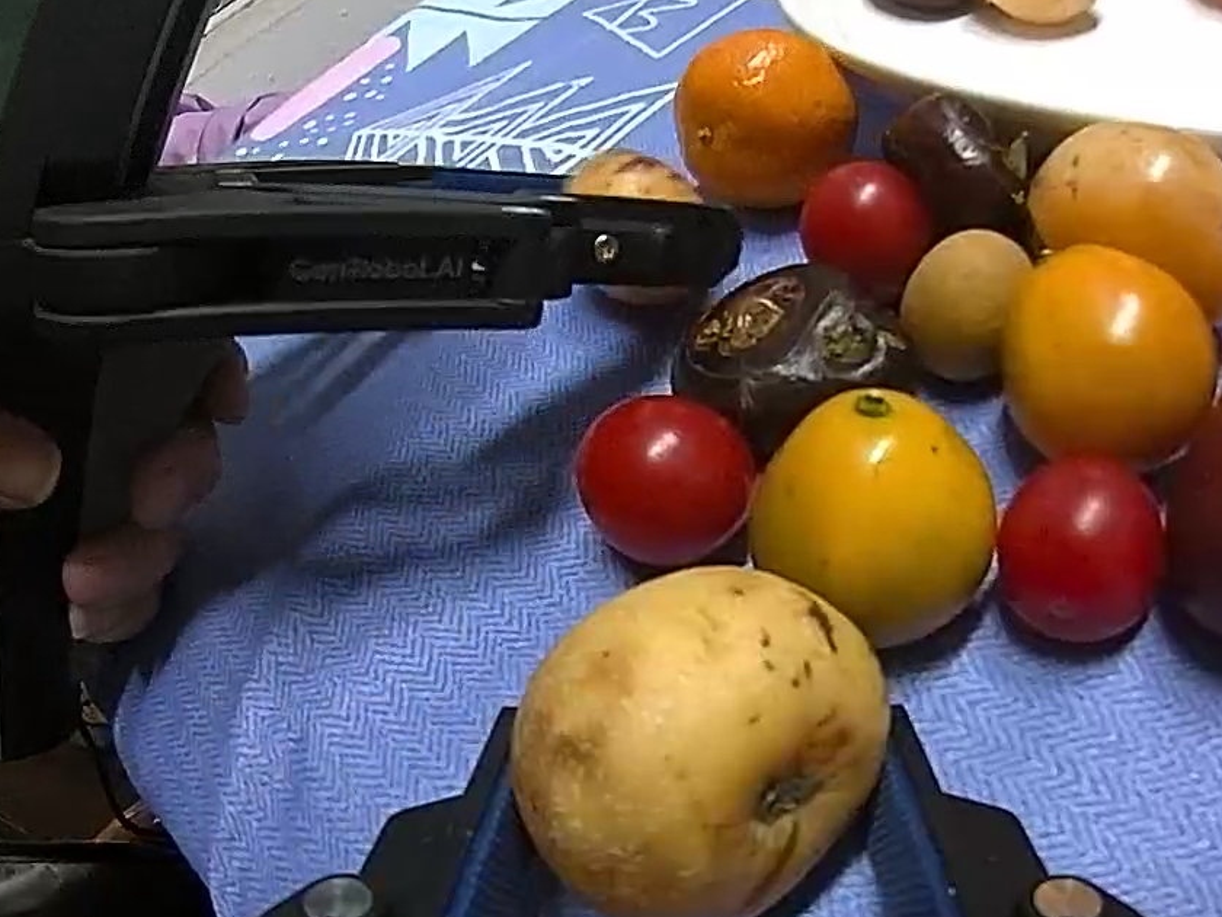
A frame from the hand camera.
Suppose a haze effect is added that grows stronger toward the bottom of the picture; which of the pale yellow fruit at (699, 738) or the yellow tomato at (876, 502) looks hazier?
The pale yellow fruit.
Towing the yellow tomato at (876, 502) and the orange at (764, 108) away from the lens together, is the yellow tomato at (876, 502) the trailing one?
Yes.
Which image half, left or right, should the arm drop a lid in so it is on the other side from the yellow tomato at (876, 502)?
Left.
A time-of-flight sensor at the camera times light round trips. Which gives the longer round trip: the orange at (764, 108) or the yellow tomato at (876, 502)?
The orange.
